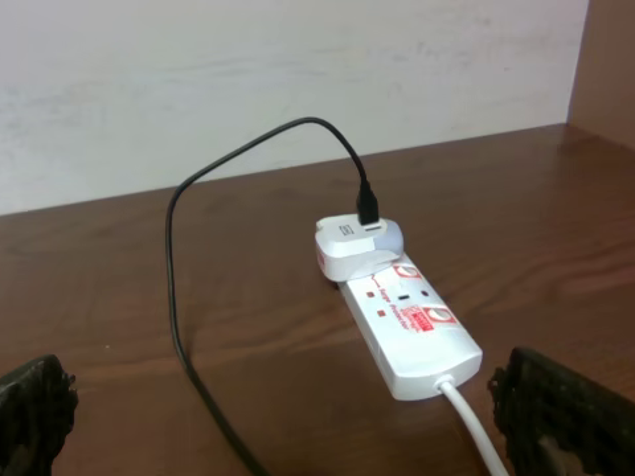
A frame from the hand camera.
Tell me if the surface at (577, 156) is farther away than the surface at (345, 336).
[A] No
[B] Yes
B
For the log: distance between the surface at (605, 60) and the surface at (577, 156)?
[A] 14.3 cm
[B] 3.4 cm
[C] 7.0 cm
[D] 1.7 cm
A
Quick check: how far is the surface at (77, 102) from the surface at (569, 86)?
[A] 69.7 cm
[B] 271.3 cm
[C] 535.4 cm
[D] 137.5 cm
A
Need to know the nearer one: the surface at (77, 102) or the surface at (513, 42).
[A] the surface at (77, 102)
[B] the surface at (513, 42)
A
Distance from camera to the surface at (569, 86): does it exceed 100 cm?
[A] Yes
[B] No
B
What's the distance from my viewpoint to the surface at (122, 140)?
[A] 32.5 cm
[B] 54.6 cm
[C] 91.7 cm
B
